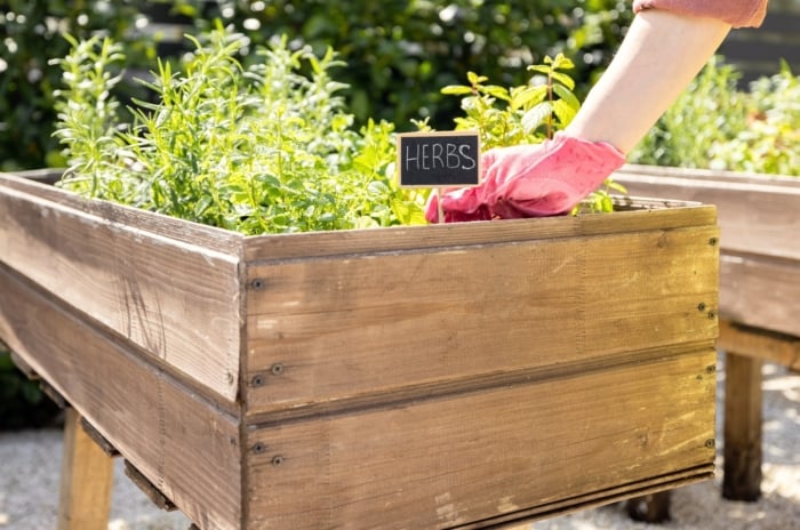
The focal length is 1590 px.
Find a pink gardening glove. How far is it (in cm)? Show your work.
Position in the image: (530, 179)
Endpoints: (425, 214), (622, 154)
Span in the image = √((622 - 425)² + (214 - 154)²) = 206 px
Actual span ≈ 22.2 cm
Distance = focal length × actual span / span in the image = 1590 × 22.2 / 206 = 171.3 cm
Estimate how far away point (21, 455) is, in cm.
318.1
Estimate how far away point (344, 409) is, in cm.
155.6
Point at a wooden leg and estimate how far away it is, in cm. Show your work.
Position in the image: (742, 427)
Endpoints: (742, 355), (742, 499)
Span in the image = 499 - 355 = 144 px
Actual span ≈ 25.6 cm
Distance = focal length × actual span / span in the image = 1590 × 25.6 / 144 = 282.7 cm
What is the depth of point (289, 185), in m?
1.708
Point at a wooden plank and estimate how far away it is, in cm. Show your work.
Position in the image: (476, 232)
Endpoints: (242, 256), (716, 211)
Span in the image = √((716 - 242)² + (256 - 211)²) = 476 px
Actual span ≈ 47.8 cm
Distance = focal length × actual span / span in the image = 1590 × 47.8 / 476 = 159.7 cm
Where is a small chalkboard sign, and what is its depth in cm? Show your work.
Position in the image: (439, 159)
Endpoints: (398, 160), (479, 158)
Span in the image = √((479 - 398)² + (160 - 158)²) = 81 px
Actual span ≈ 8.5 cm
Distance = focal length × actual span / span in the image = 1590 × 8.5 / 81 = 166.9 cm
